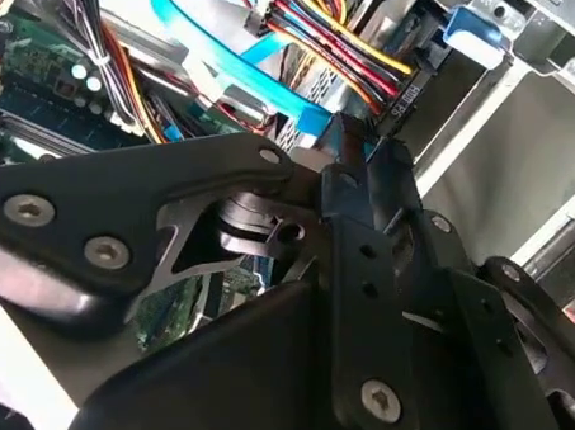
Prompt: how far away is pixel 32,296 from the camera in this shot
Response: 6.9 cm.

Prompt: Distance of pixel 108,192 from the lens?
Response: 8.2 cm.

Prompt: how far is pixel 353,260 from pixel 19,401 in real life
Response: 5.2 cm.

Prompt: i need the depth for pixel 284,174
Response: 10.8 cm.

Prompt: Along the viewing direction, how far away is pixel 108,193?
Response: 8.2 cm.

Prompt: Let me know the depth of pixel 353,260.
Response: 8.7 cm.

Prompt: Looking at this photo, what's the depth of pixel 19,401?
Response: 7.1 cm.

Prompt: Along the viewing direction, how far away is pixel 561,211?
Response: 15.5 cm.

